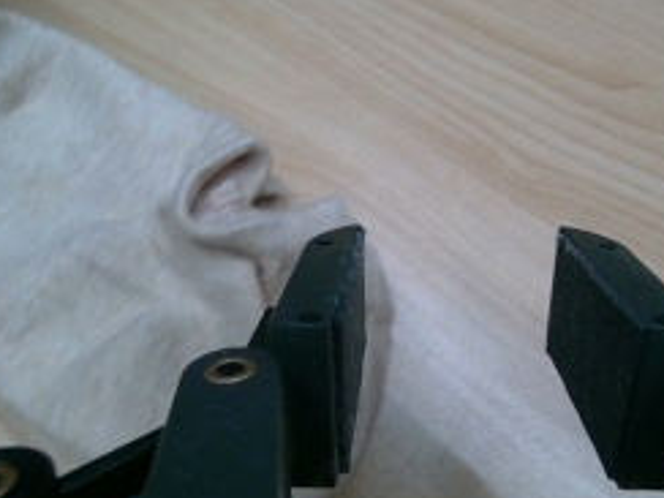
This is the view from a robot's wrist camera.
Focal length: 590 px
Please tell me the depth of the point at column 134, row 63 as seen from the camera. Use inches.

~8.4 inches

Give me the depth of the point at column 483, row 140. Use inches.

~7.4 inches

Give me the depth of the point at column 469, row 58. Use inches.

~8.5 inches

Can you tell me whether the point at column 610, row 496 or the point at column 469, row 208 is closer to the camera?

the point at column 610, row 496

